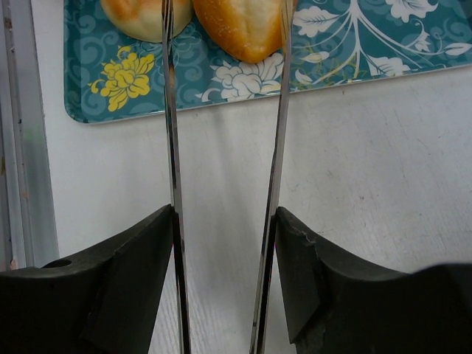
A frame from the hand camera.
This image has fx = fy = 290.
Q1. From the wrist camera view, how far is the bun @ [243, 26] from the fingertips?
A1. 156mm

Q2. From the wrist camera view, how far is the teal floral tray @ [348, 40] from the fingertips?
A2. 215mm

